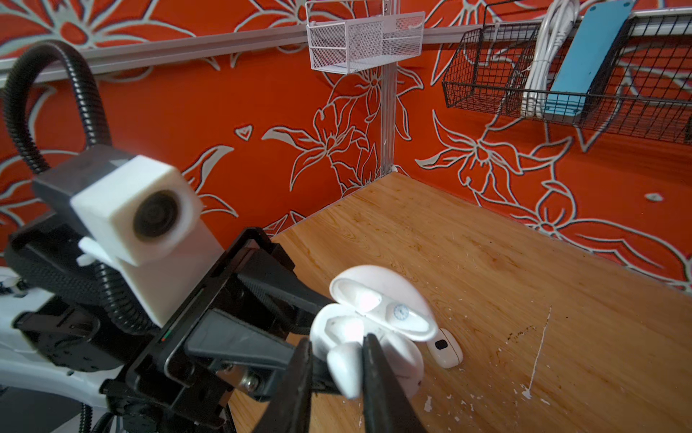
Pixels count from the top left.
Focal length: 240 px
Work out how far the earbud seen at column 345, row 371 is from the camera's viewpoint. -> 9.4 centimetres
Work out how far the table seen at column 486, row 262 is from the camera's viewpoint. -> 53.2 centimetres
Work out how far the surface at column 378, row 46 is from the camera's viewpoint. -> 54.2 centimetres
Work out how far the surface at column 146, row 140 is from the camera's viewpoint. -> 46.8 centimetres
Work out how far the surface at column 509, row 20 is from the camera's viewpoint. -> 50.5 centimetres
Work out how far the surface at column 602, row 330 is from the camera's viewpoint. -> 40.2 centimetres
